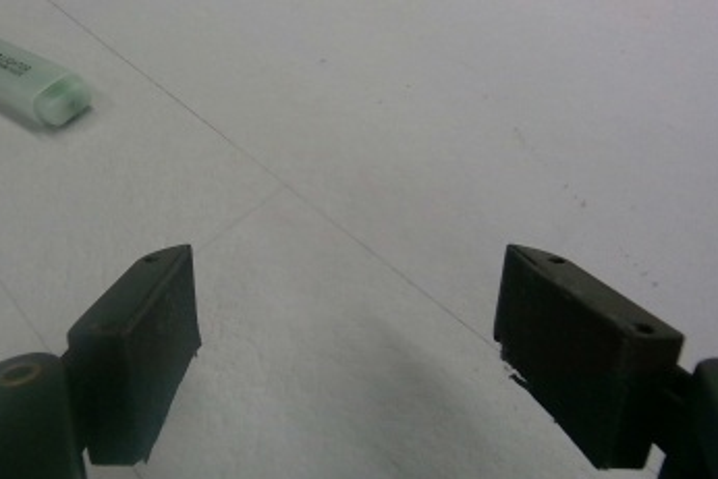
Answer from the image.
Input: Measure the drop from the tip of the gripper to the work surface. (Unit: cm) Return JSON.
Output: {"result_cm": 2.8}
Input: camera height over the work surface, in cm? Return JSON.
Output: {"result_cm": 12.7}
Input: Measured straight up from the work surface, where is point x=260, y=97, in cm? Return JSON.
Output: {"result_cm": 0.0}
